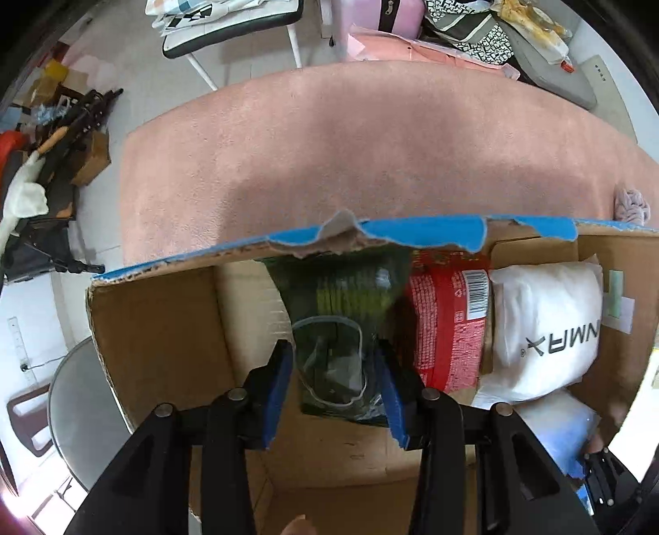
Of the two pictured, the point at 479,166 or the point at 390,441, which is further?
the point at 390,441

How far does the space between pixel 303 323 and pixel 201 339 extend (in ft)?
0.237

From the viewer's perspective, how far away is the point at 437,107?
141mm

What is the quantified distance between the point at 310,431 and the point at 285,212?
0.171m

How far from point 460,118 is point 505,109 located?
5.4 centimetres

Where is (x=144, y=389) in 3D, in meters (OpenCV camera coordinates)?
(-0.088, 0.052, 0.087)

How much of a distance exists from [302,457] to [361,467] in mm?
55

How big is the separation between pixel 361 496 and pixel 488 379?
0.168 m

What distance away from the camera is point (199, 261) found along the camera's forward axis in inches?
2.44

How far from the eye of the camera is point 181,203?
0.536 feet

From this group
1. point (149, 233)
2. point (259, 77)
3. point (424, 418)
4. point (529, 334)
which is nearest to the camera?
point (424, 418)

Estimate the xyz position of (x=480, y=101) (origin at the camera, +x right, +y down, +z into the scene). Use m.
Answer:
(0.119, -0.142, 0.136)

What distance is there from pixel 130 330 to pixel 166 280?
3.5 centimetres

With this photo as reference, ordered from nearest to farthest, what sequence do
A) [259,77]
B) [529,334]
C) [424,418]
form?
[424,418], [529,334], [259,77]

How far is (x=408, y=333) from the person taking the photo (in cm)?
13.7

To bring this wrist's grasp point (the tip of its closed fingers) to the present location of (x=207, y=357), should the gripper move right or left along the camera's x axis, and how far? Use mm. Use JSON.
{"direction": "left", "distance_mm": 79}

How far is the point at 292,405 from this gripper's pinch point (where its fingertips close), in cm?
8.4

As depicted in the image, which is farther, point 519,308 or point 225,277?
point 225,277

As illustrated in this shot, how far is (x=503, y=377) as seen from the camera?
0.426 feet

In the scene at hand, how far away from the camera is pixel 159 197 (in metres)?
0.162

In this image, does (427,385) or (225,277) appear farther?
(225,277)

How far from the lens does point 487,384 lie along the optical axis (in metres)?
0.135

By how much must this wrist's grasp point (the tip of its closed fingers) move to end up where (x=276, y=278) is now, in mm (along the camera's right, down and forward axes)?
(-28, -35, 1)

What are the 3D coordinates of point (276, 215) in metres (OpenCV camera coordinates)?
(-0.036, -0.044, 0.163)

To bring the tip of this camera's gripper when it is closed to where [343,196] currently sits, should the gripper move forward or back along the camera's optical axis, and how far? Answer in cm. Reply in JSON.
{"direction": "forward", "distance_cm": 2.8}

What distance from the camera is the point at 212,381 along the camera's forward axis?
14.7 cm

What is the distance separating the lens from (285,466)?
7.53 inches
